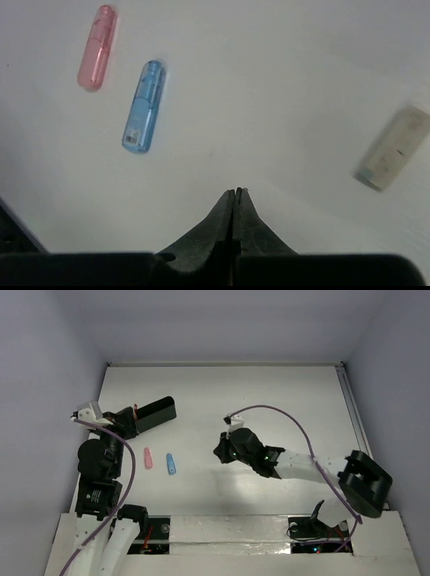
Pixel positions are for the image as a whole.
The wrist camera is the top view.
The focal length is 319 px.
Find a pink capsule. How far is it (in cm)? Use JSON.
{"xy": [97, 47], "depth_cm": 31.5}
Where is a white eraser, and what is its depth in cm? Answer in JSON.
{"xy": [395, 147], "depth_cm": 19.9}
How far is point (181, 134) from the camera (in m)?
0.279
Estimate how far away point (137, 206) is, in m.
0.294
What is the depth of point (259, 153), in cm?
24.8
